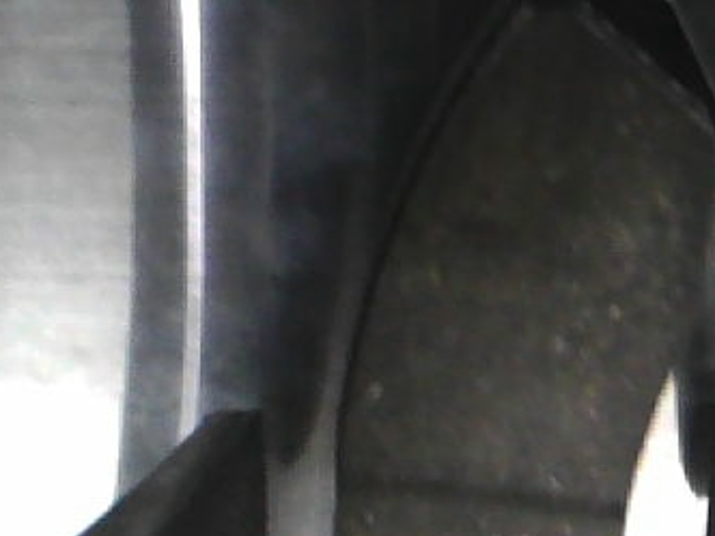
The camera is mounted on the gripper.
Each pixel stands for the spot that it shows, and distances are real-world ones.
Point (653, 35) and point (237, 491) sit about 61 mm from each other.
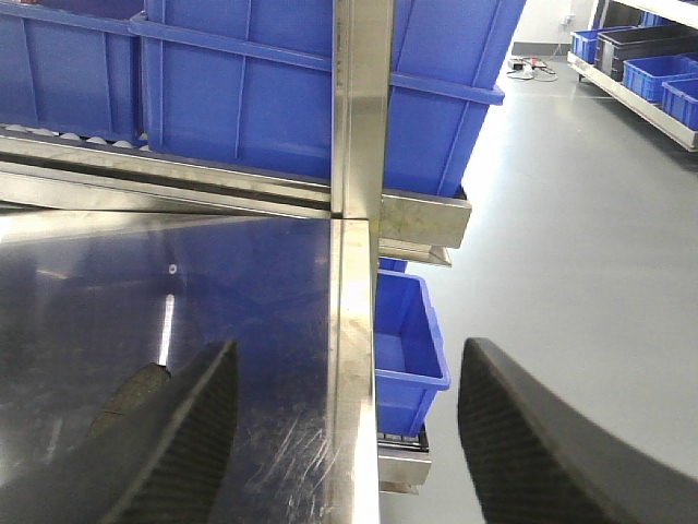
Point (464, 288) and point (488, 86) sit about 1353 mm from each other.
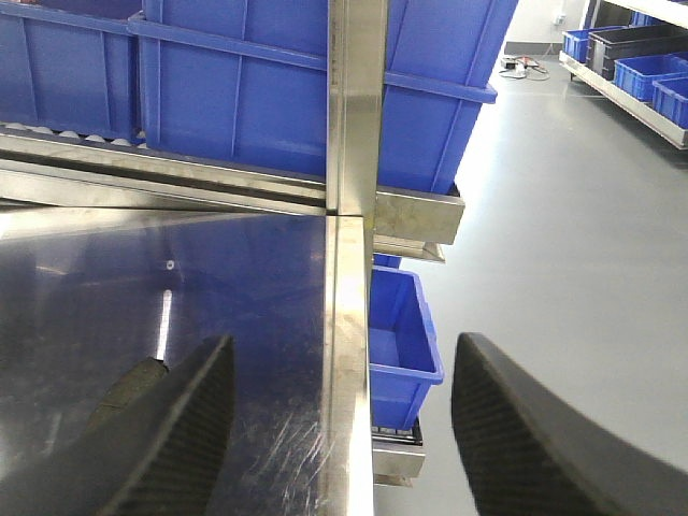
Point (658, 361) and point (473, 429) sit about 1834 mm from each other.
